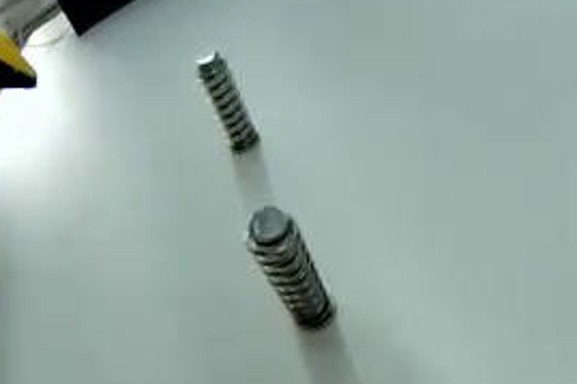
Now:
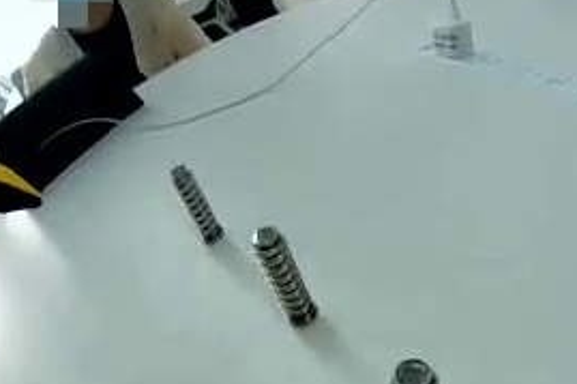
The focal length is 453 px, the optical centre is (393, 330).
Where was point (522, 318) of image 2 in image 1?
out of view
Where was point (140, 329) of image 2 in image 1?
[130, 246]
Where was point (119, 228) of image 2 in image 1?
[153, 94]
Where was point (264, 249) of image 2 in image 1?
[263, 245]
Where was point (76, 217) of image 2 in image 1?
[117, 66]
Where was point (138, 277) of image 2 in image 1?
[149, 171]
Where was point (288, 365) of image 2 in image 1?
[279, 375]
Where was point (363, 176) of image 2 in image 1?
[463, 119]
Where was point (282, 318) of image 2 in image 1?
[292, 300]
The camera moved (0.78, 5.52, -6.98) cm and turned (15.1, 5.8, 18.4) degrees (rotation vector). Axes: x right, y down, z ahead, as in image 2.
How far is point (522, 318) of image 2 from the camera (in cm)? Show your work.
Same point in image 1: out of view, so can't triangulate
Depth ≈ 21.3 cm
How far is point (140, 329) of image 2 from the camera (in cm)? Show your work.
Same point in image 1: (130, 246)
Lens distortion: too large to triangulate
Depth ≈ 25.1 cm
